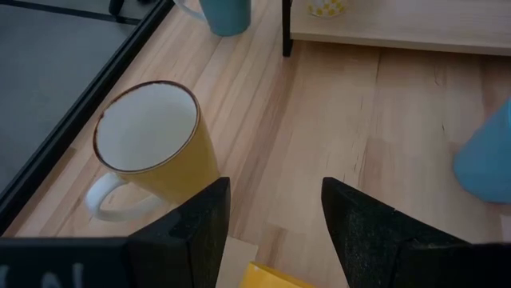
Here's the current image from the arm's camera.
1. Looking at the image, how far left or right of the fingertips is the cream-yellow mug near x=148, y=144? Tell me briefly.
From here, 3.9 inches left.
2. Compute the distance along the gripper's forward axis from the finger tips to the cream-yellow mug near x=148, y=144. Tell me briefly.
Around 4.1 inches forward.
